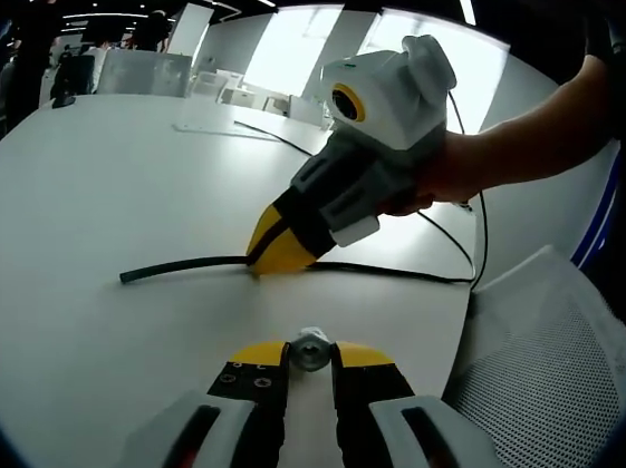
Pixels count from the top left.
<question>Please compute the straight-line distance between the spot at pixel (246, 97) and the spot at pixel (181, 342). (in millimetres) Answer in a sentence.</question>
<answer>The Euclidean distance from the spot at pixel (246, 97) to the spot at pixel (181, 342) measures 4086 millimetres.</answer>
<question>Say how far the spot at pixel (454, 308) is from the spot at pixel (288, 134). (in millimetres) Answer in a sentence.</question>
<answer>The spot at pixel (454, 308) and the spot at pixel (288, 134) are 731 millimetres apart.</answer>
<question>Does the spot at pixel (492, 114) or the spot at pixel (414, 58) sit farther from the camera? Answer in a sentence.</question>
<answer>Comparing how far the spot at pixel (492, 114) and the spot at pixel (414, 58) are from the camera, the farther is the spot at pixel (492, 114).</answer>
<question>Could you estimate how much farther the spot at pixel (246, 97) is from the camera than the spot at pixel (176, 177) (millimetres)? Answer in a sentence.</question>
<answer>Depth-wise, the spot at pixel (246, 97) exceeds the spot at pixel (176, 177) by 3066 millimetres.</answer>
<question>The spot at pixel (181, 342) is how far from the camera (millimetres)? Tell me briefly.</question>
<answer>The spot at pixel (181, 342) sits 109 millimetres from the camera.</answer>
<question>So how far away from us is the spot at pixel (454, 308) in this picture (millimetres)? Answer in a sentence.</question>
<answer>The range from the camera to the spot at pixel (454, 308) is 260 millimetres.</answer>
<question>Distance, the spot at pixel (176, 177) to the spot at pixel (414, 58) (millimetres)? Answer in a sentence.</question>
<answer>A string stretched from the spot at pixel (176, 177) to the spot at pixel (414, 58) would measure 272 millimetres.</answer>
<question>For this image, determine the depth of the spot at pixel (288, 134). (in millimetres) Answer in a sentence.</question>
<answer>The distance from the camera to the spot at pixel (288, 134) is 771 millimetres.</answer>
